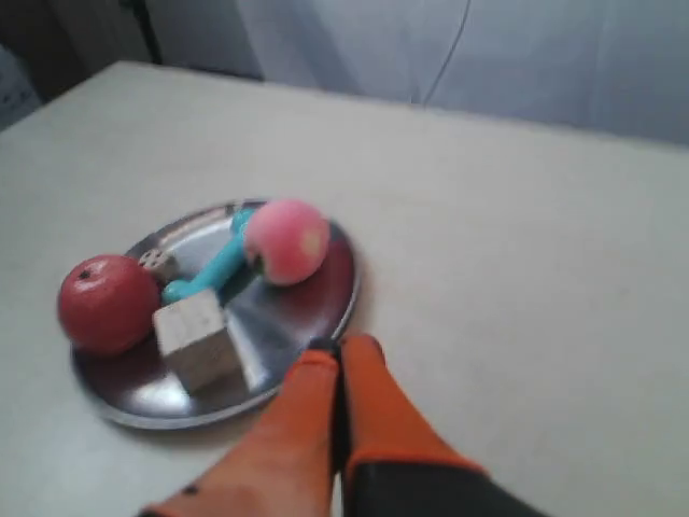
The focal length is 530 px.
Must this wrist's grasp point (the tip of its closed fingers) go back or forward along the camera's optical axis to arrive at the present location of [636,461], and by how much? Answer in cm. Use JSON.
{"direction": "forward", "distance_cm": 21.3}

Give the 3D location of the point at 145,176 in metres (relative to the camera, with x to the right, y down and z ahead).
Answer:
(-0.255, -0.077, 0.689)

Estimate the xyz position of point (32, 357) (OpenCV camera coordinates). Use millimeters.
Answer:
(-281, 110, 485)

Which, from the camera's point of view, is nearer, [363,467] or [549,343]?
[363,467]

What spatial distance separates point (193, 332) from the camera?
1.323 ft

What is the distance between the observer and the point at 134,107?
86.0 cm

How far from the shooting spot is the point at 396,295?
46.5 centimetres

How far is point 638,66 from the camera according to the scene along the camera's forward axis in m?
0.64

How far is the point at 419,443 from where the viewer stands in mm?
75

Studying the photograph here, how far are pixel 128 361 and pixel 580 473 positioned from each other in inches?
13.96

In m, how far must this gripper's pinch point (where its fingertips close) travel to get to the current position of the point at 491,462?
0.27

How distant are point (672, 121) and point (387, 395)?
2.317ft

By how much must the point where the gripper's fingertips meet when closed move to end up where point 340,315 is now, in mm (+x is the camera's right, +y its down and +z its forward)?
(-2, 35, 329)

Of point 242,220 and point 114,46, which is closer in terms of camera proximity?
point 242,220

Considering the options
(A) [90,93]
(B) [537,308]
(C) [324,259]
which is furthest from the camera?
(A) [90,93]

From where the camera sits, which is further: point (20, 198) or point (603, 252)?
point (20, 198)

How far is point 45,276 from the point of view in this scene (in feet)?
1.88

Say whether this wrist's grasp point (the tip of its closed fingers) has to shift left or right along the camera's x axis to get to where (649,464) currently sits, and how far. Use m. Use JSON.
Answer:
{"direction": "right", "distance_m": 0.190}

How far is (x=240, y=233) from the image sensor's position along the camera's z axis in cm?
52.3

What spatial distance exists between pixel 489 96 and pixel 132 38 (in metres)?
0.80

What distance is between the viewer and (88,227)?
62.6cm

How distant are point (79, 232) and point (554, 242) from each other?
518mm

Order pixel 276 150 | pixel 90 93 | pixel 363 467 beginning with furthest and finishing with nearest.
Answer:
pixel 90 93 → pixel 276 150 → pixel 363 467

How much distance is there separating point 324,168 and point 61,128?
1.597 feet

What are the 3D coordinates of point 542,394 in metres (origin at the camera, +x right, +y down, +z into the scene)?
(0.140, 0.111, 0.376)

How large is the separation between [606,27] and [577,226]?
0.29 meters

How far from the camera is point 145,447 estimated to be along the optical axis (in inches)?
15.58
